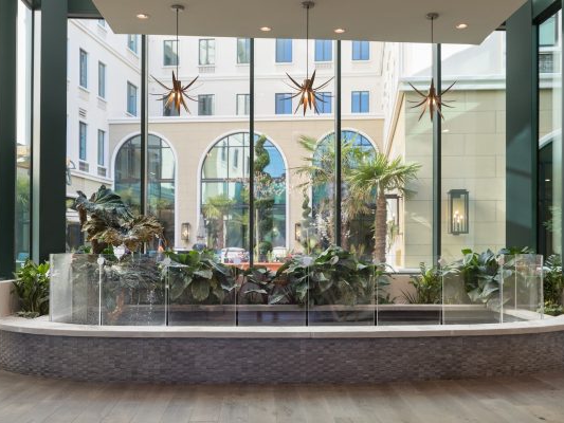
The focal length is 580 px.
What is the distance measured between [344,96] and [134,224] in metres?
3.28

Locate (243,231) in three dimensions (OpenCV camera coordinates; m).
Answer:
(-0.50, 0.26, 7.60)

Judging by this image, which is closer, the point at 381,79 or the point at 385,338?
the point at 385,338

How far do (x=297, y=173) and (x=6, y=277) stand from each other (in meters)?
3.66

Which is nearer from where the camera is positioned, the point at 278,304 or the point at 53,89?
the point at 278,304

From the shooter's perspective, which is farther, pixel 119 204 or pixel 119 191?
pixel 119 191

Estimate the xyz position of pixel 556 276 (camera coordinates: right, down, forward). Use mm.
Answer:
(3041, 722, 6436)

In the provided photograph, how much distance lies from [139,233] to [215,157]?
1.93 m

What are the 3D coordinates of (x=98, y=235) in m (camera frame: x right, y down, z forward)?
(-1.90, 0.25, 6.05)

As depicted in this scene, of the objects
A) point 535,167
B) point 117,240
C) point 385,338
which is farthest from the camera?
point 535,167

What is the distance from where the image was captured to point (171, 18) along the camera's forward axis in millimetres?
6056

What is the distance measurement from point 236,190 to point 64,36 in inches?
110

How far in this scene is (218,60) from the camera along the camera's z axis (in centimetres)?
780

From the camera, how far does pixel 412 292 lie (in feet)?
22.3

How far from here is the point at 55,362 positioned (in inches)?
201

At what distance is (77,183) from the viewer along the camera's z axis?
746cm

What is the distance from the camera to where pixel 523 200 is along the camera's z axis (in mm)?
7525

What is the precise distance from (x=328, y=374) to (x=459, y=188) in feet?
12.8

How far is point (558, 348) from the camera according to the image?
5448mm

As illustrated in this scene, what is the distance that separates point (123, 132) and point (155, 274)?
2.93 meters

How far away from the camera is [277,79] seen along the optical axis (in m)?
7.77

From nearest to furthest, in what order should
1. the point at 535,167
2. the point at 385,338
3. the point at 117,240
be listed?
the point at 385,338 → the point at 117,240 → the point at 535,167

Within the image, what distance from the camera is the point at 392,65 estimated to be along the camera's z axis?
789 centimetres
